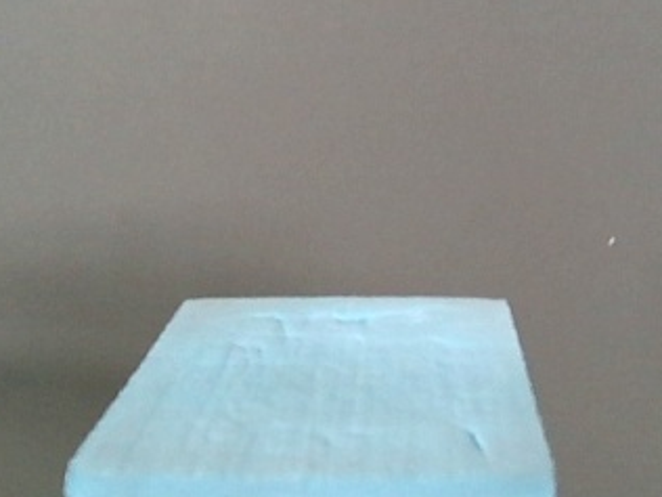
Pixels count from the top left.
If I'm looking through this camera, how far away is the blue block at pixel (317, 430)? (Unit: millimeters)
113 mm
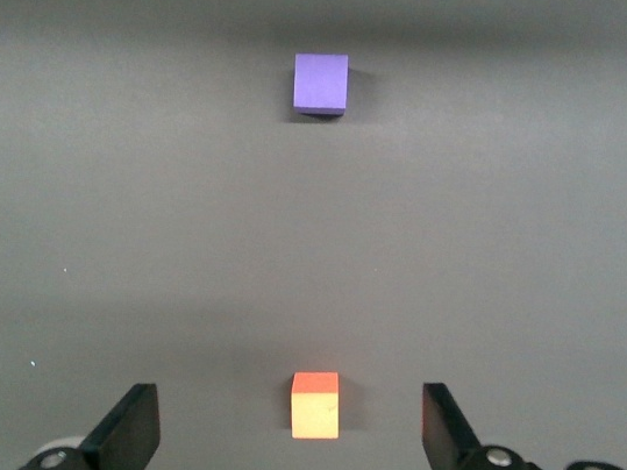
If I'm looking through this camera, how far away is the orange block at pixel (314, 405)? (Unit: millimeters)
571 mm
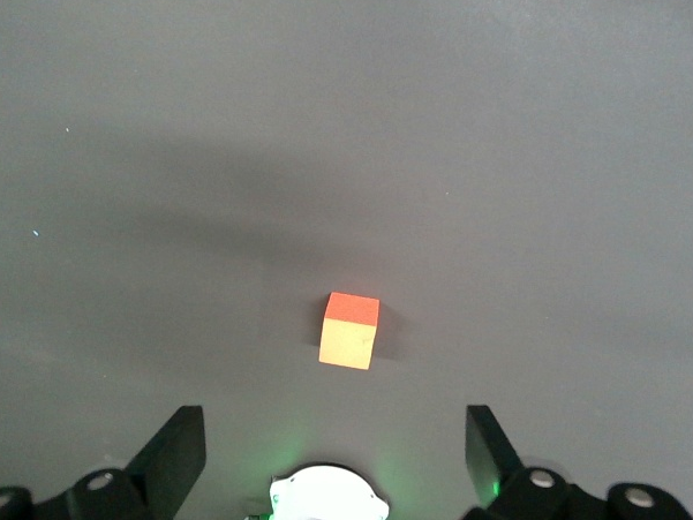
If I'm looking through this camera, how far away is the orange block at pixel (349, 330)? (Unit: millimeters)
503 mm
